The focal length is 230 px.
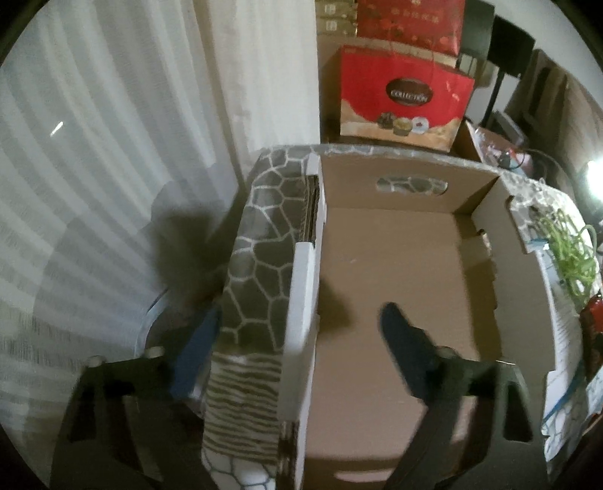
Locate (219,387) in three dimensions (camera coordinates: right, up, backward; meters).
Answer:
(-0.060, -0.107, -0.141)

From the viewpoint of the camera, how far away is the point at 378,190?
0.19m

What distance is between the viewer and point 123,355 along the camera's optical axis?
263 millimetres

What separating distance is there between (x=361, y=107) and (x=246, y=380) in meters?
0.57

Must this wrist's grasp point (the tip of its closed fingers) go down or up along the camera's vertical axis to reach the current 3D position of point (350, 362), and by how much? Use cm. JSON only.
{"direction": "down", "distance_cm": 4.7}

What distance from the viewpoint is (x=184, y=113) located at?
19.5 cm

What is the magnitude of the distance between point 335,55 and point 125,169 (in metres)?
0.53

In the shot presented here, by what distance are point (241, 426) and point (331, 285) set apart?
0.13 m

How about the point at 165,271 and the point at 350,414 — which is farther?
the point at 165,271

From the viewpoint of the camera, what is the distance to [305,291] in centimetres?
11.4

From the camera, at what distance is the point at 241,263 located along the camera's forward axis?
194 mm

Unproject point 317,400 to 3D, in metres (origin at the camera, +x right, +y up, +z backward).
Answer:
(0.011, -0.106, -0.130)

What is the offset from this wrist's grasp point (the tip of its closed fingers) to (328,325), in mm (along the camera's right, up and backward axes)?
(20, -24, -27)

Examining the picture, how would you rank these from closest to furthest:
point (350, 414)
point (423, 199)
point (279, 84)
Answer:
point (350, 414) < point (423, 199) < point (279, 84)

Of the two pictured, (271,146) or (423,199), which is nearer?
(423,199)

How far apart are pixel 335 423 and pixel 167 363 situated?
0.12 m

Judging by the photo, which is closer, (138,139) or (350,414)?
(350,414)

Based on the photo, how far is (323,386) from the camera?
13.5cm

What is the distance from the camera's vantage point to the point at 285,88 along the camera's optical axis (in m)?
0.30

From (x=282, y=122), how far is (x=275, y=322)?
316 mm

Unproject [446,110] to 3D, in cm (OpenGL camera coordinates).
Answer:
(36.1, 33.1, -42.2)

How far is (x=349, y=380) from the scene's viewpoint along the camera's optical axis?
136 mm

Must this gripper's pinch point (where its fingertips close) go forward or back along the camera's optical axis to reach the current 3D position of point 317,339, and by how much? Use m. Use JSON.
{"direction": "forward", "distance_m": 0.022}

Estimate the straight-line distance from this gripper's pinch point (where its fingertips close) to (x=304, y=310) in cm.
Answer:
2.2

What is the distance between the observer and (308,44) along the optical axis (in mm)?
273

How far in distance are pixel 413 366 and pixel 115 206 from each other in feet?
0.97

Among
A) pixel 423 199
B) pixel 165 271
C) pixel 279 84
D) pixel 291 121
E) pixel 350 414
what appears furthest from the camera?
pixel 291 121
